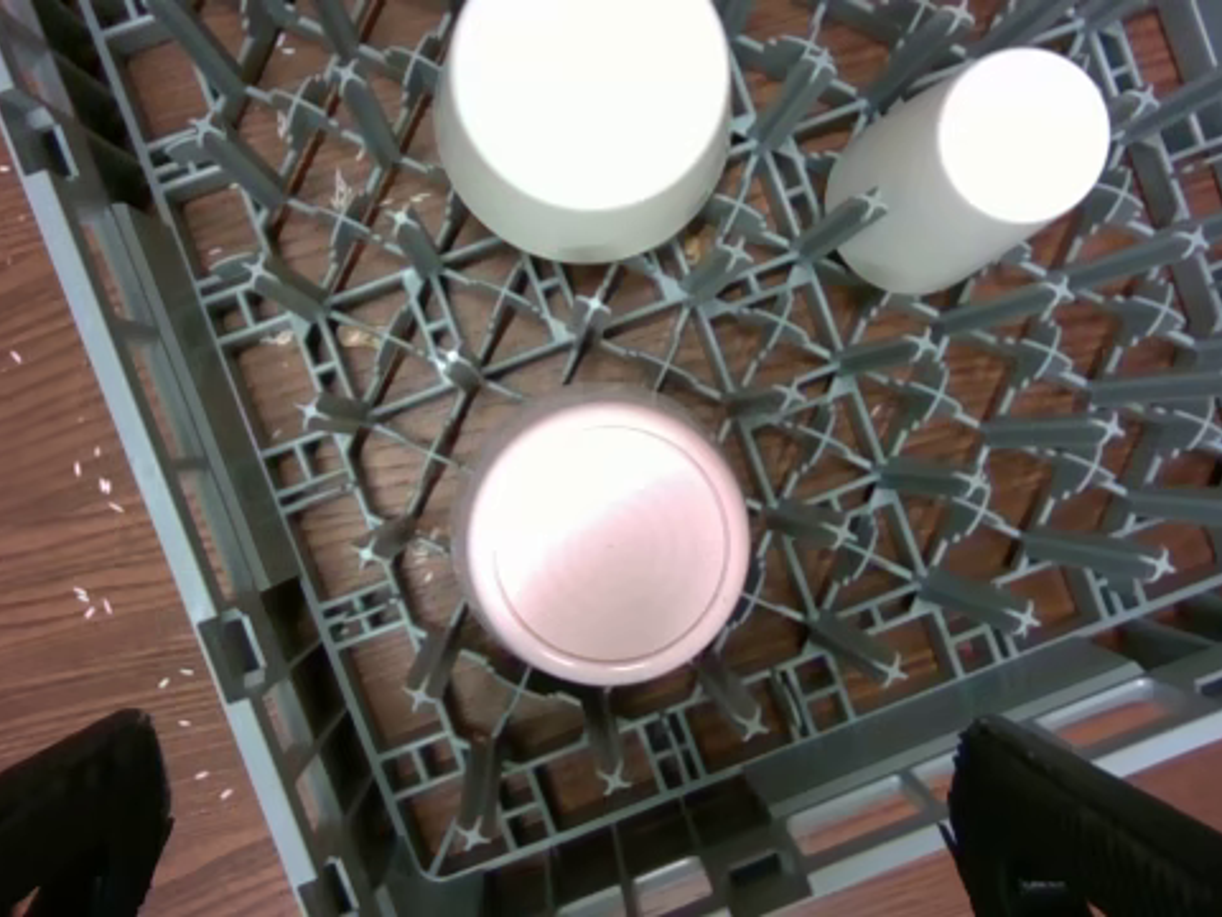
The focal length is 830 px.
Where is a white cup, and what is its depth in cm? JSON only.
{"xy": [978, 156], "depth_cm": 26.0}
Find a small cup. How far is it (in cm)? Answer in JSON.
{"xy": [581, 113], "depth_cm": 28.1}
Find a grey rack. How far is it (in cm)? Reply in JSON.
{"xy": [1052, 459], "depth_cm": 37.2}
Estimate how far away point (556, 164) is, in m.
0.284
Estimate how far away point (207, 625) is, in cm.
27.6
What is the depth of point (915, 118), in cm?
27.9
